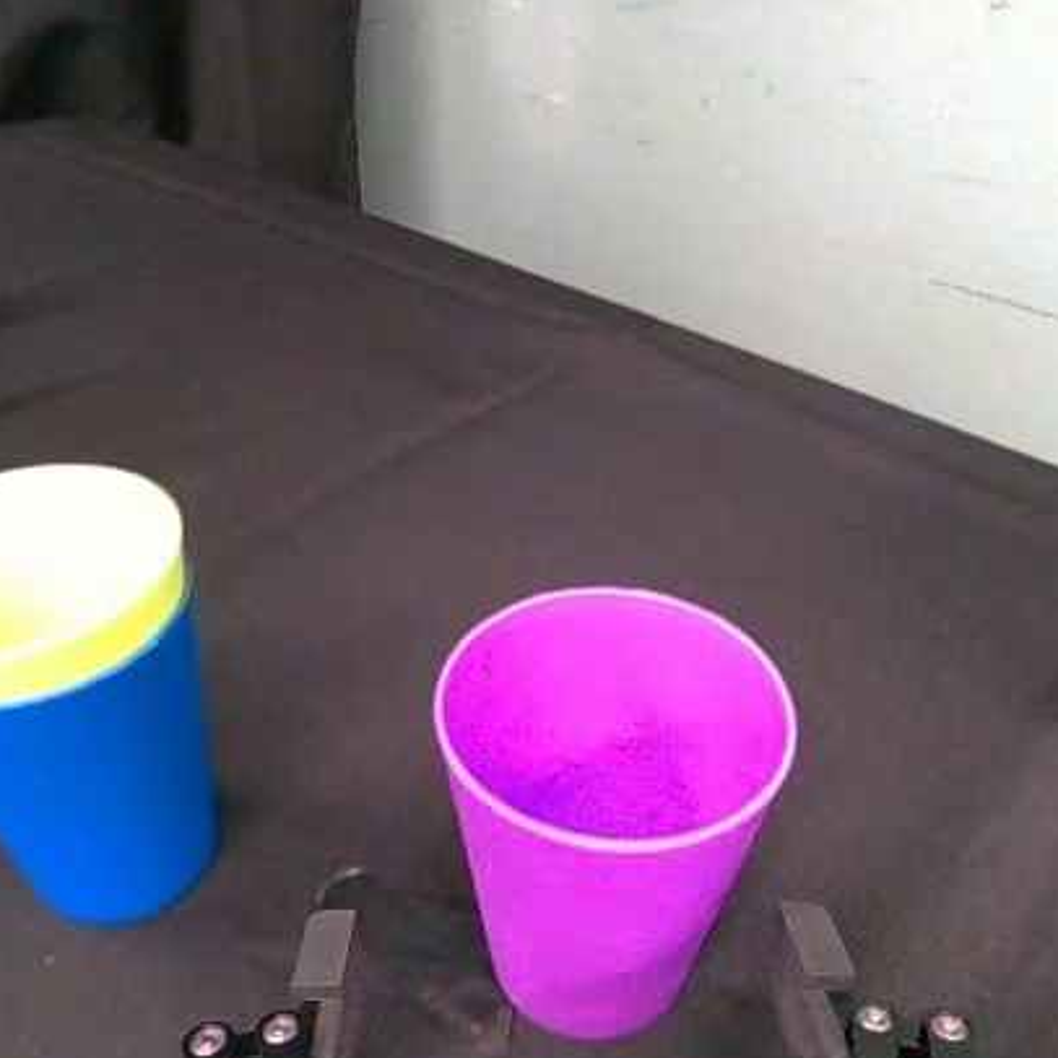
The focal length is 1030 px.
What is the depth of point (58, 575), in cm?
23.2
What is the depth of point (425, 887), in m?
0.252
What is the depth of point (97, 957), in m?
0.237
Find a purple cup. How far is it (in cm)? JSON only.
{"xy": [614, 726], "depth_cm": 22.6}
